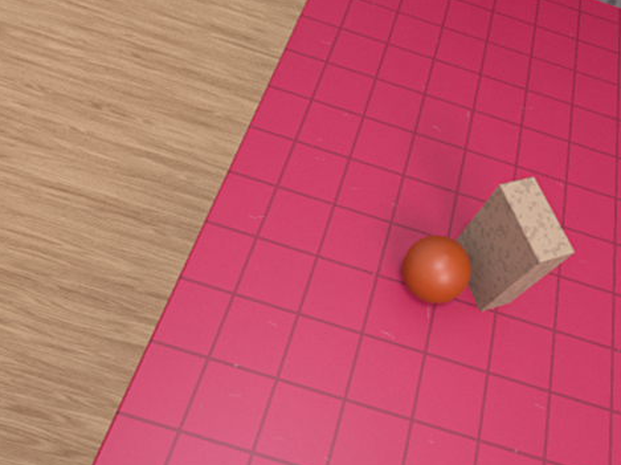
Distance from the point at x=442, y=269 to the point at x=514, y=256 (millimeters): 41 mm
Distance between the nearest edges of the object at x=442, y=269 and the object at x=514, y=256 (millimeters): 5 mm
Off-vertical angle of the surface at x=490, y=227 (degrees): 0 degrees
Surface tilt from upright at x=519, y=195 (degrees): 90 degrees
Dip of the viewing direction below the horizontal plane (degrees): 63 degrees
